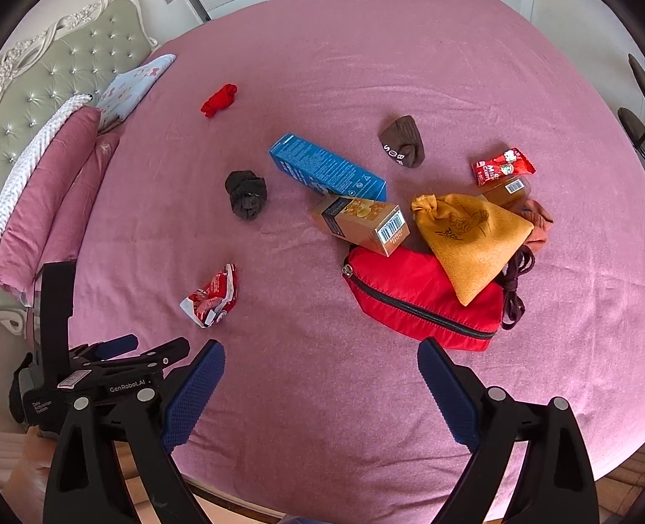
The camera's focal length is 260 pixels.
Question: From this vantage point, how far off is the orange cloth bag at (x=474, y=236) in cm?
Answer: I'd say 22.5 cm.

Question: Please tell me the depth of the brown sock at (x=404, y=141) as seen from the camera. Report lengths in cm.
Answer: Maybe 33.1 cm.

Question: Where in the image can you see a small red candy packet?
Answer: (x=503, y=166)

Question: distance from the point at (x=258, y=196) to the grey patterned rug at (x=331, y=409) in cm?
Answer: I can't see the grey patterned rug here.

Question: camera to the blue carton distance pls
Report lengths in cm.
Answer: Estimated at 31.3 cm.

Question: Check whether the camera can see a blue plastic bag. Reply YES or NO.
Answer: NO

